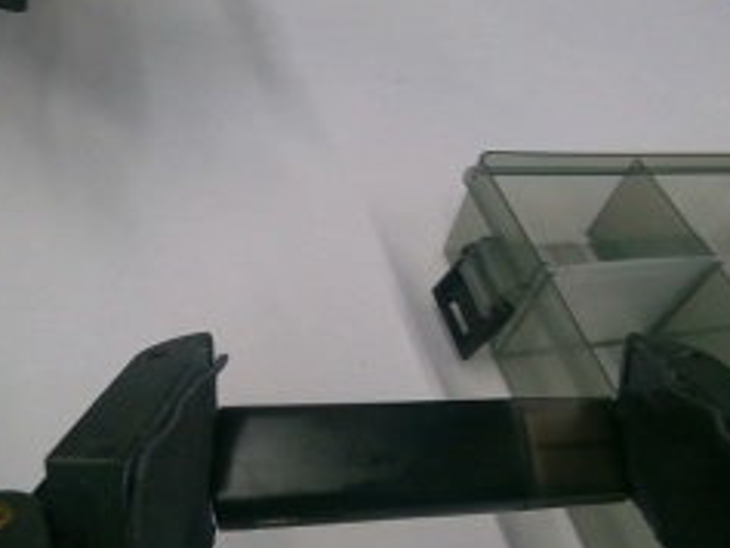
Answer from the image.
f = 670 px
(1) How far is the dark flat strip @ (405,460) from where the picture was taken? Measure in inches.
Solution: approximately 3.3 in
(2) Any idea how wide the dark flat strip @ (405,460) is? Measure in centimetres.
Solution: approximately 1.4 cm
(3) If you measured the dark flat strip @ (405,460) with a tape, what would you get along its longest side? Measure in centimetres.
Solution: approximately 5.2 cm
